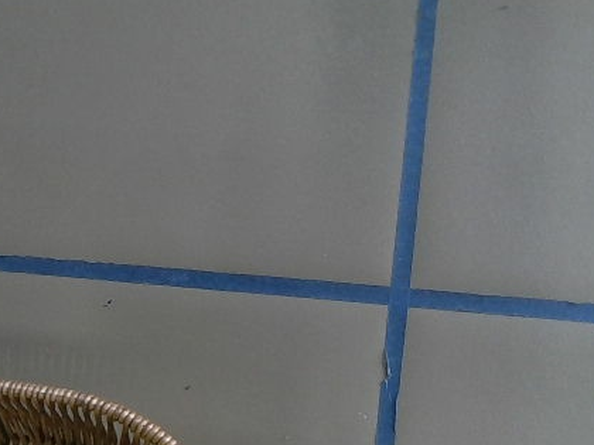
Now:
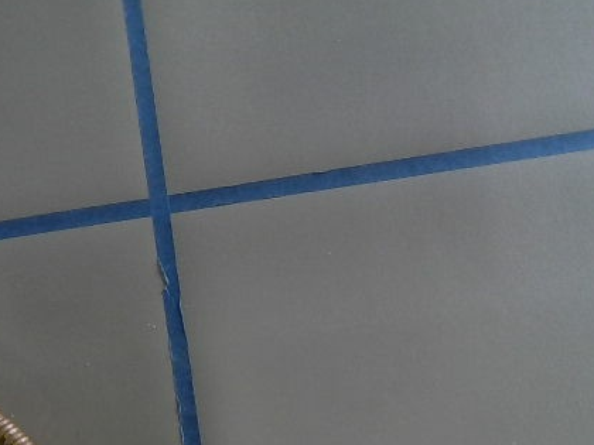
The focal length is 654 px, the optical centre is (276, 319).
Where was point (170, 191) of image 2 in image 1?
[413, 285]
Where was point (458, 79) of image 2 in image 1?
out of view
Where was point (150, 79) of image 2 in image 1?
[420, 170]
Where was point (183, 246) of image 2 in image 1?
[413, 343]
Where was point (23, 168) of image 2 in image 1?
[269, 227]
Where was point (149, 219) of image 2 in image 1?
[385, 308]
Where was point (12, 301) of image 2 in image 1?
[225, 355]
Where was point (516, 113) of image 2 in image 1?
out of view
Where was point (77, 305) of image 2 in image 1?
[290, 375]
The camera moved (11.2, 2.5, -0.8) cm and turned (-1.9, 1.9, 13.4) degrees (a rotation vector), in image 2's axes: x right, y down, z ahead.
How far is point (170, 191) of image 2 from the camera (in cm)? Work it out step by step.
In image 1: (413, 285)
Lens distortion: small
Without the rotation = (413, 285) rotated by (1.9, -1.9, -13.4) degrees = (377, 235)
Parallax in x = 377 − 170 = 207 px
Pixels from centre = 377 − 276 = 101 px
Depth = (focal length × move right − pixels from centre × move ahead) / parallax = (654 × 11.2 − 101 × (-0.8)) / 207 = (7324.8 − (-80.8)) / 207 = 7405.6 / 207 = 35.8 cm
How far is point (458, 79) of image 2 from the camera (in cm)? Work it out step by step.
In image 1: out of view, so can't triangulate
Estimated depth ≈ 34.4 cm
